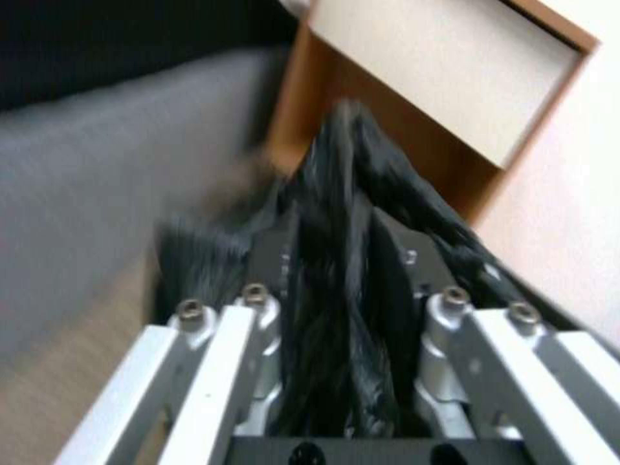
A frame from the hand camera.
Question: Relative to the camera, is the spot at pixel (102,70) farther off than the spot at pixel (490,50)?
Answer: nope

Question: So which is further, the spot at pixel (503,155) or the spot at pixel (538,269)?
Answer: My answer is the spot at pixel (538,269).

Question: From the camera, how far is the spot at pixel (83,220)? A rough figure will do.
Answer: About 321mm from the camera.

